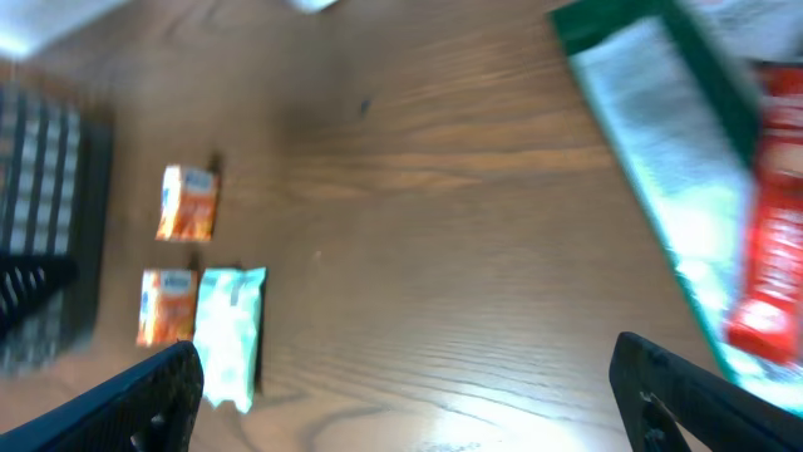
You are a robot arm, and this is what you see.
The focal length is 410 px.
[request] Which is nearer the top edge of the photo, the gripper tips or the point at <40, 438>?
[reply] the gripper tips
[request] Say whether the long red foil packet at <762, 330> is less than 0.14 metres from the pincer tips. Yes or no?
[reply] no
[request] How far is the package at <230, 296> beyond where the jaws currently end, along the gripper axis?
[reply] 0.267 metres
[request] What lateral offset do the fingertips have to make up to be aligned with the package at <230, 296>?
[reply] left: 0.170 metres
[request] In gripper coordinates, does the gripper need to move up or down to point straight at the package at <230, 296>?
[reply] down
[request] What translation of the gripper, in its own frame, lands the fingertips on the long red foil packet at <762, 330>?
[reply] right: 0.196 metres; down: 0.071 metres; forward: 0.104 metres
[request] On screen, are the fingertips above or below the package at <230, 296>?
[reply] below
